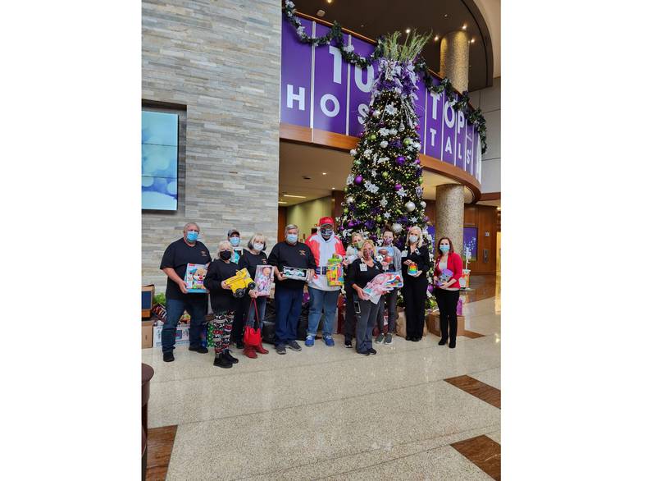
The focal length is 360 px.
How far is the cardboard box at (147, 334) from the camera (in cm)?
412.5
